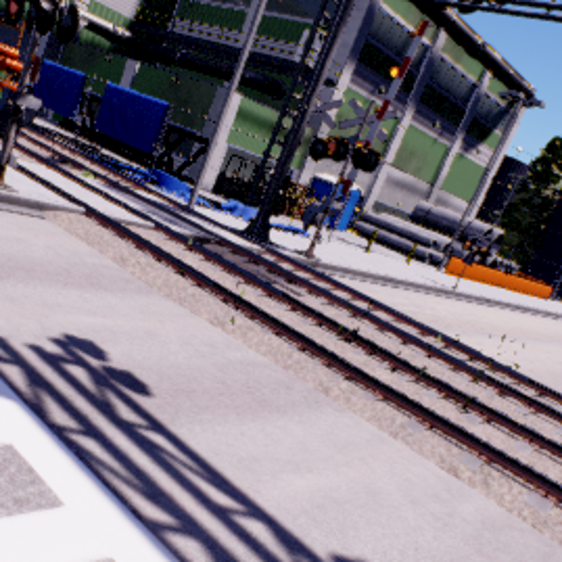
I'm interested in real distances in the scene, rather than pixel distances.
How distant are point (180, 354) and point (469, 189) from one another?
53.6 m

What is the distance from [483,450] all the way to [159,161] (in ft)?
94.0

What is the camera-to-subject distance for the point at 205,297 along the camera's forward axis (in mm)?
11796

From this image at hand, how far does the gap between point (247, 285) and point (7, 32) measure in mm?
34975

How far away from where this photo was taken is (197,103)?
1436 inches

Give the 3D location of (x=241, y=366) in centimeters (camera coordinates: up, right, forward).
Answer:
(-121, -59, 917)

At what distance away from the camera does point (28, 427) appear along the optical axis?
526cm

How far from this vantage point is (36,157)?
19955 millimetres

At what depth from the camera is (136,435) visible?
19.4ft

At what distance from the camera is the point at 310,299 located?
625 inches

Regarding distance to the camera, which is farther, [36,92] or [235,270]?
[36,92]

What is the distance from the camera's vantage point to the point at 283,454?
6858 mm

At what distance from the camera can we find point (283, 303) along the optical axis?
548 inches

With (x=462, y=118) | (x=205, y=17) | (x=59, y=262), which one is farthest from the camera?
(x=462, y=118)

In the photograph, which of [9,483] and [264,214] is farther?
[264,214]

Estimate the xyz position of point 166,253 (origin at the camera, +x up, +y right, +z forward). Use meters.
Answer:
(0.50, -2.32, 13.12)

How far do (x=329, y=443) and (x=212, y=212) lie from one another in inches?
709

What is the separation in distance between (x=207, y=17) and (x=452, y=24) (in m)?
16.1

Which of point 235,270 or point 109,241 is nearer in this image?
point 109,241

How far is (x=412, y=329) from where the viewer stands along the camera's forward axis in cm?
1689

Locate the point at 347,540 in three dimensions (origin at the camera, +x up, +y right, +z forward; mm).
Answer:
(-2234, 553, 5658)

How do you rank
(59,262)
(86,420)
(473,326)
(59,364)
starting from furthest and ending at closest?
(473,326) > (59,262) > (59,364) > (86,420)

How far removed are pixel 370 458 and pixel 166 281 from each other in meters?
5.68
